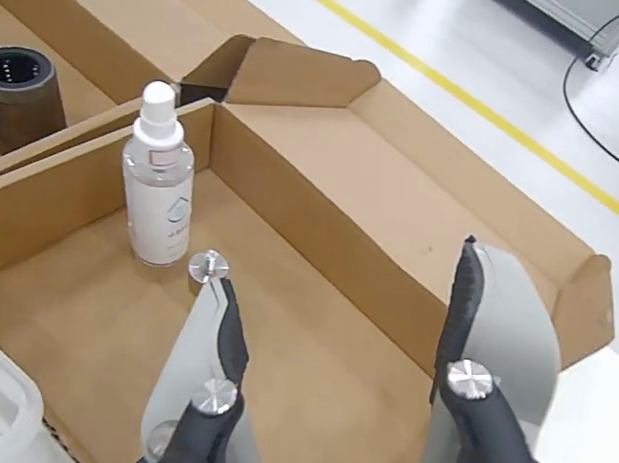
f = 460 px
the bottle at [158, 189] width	1.6 in
